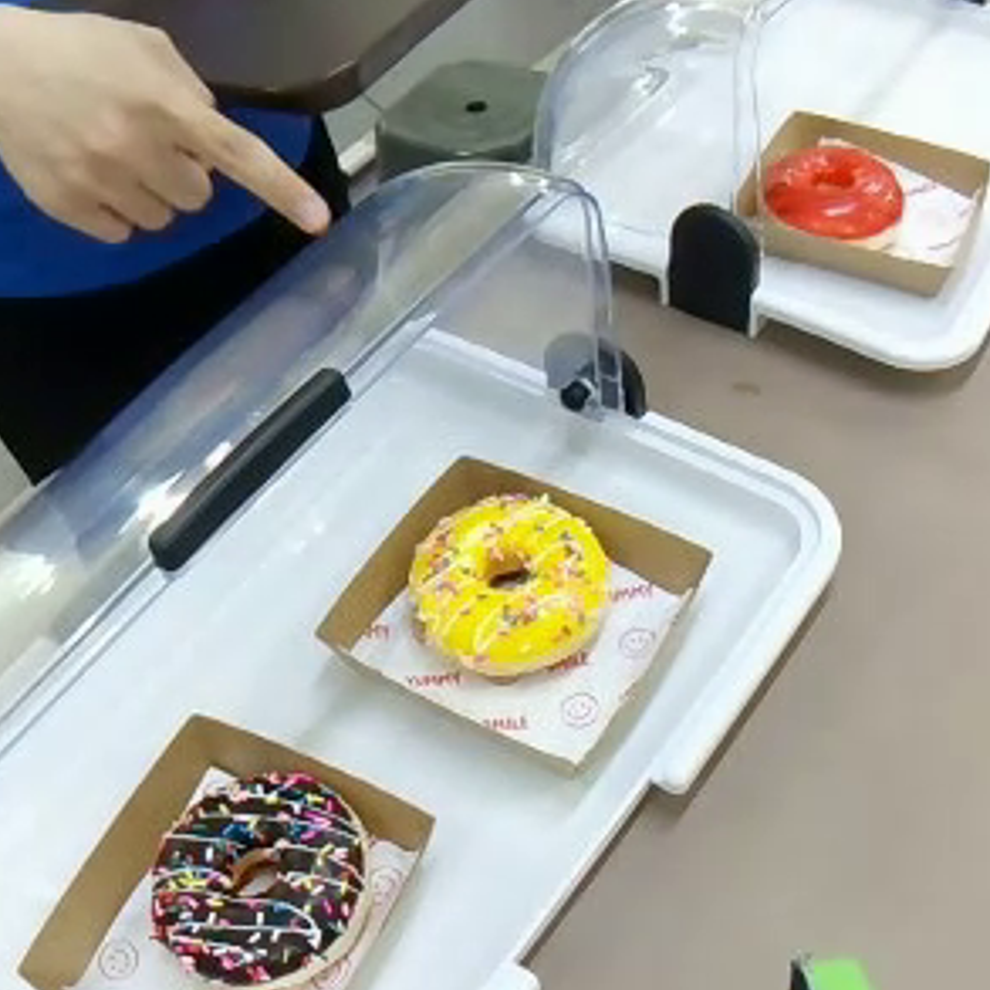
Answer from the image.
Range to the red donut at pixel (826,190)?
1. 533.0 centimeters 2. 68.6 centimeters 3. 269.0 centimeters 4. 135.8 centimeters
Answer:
2.
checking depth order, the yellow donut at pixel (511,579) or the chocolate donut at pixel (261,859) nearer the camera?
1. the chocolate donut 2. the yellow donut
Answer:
1.
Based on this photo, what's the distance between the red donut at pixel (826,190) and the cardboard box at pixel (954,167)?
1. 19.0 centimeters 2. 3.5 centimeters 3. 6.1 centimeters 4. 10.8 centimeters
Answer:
4.
